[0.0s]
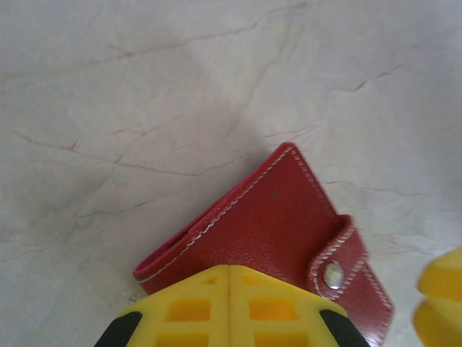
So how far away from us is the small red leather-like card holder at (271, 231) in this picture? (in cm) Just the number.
10.8

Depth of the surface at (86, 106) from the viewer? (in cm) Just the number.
9.5

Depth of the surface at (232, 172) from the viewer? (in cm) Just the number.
11.9

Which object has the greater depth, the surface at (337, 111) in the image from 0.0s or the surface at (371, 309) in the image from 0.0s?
surface at (337, 111) in the image from 0.0s

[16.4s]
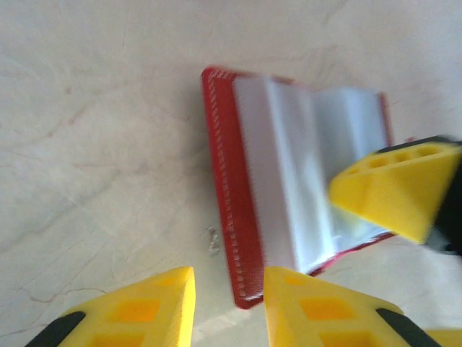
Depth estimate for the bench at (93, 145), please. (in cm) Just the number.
11.2

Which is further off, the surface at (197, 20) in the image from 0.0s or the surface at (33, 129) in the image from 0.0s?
surface at (197, 20) in the image from 0.0s

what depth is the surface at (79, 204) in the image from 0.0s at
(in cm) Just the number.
9.2

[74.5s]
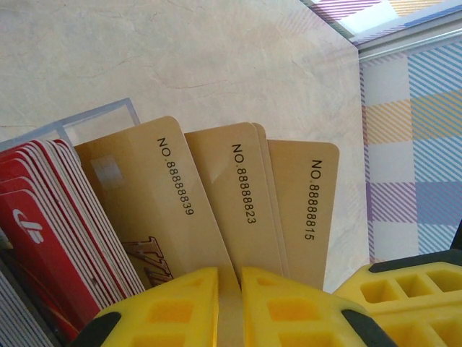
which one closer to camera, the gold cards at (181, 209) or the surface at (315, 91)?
gold cards at (181, 209)

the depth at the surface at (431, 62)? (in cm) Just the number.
56.1

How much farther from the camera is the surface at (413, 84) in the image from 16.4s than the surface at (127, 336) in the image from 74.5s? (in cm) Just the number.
19.6

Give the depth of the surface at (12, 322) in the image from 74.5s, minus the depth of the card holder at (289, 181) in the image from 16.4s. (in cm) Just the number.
-4.8

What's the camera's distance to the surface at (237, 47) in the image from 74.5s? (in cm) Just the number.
28.4

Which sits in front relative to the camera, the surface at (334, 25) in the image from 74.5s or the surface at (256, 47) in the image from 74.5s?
surface at (256, 47) in the image from 74.5s

